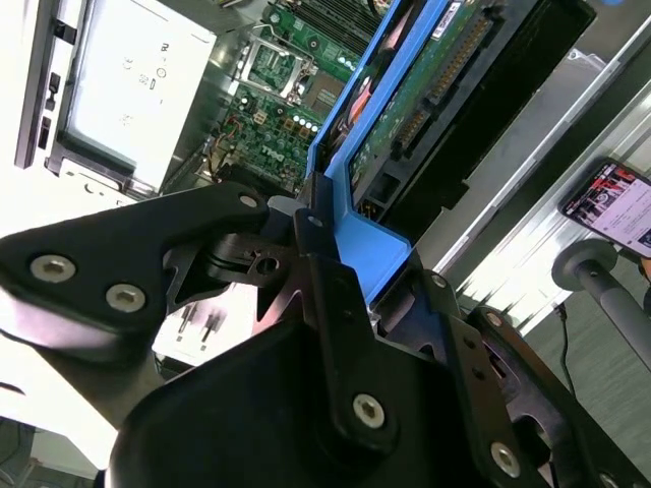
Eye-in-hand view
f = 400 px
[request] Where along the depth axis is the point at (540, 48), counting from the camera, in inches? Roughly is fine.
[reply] About 4 inches.
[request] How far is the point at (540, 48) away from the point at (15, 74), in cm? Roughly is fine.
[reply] It's about 31 centimetres.
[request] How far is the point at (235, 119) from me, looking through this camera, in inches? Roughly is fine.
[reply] Roughly 17 inches.
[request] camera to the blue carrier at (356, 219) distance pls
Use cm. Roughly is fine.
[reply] Close to 12 centimetres.
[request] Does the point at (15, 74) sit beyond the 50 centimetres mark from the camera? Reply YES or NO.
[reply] NO
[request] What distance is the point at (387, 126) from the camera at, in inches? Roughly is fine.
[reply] 5 inches or so.
